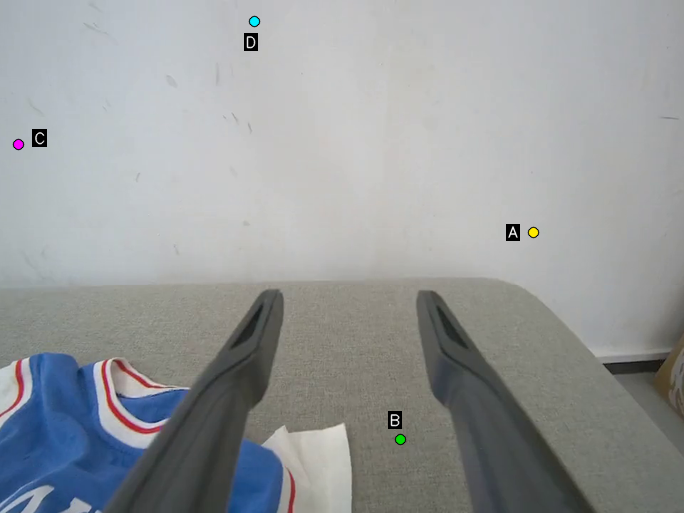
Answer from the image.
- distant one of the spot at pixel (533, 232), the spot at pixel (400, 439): the spot at pixel (533, 232)
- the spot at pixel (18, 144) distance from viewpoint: 20.1 inches
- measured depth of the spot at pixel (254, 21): 17.6 inches
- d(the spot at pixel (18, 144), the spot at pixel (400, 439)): 25.6 inches
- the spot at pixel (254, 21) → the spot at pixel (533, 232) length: 21.3 inches
